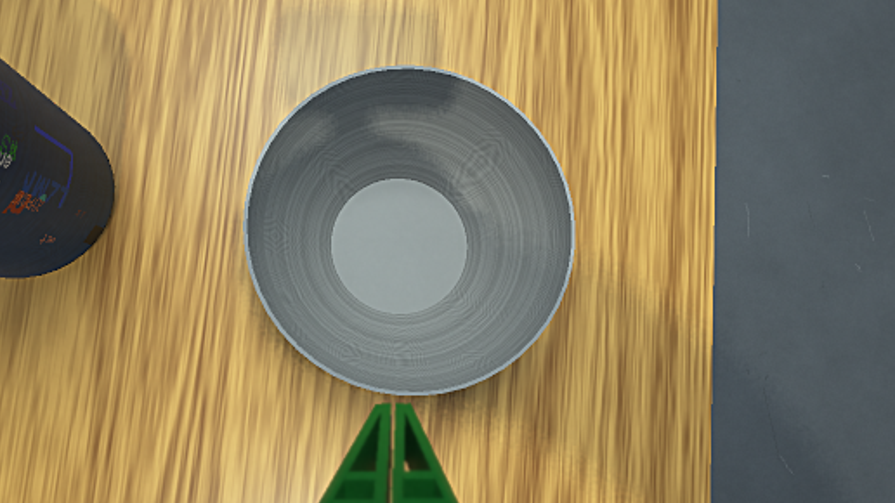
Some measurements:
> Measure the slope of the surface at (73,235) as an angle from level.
90°
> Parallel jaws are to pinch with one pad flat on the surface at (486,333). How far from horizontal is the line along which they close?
29°
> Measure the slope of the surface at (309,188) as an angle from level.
55°
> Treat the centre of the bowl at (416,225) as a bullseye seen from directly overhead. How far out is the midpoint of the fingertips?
5 cm
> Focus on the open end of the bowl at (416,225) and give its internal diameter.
11 cm
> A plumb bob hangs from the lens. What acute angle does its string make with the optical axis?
13°
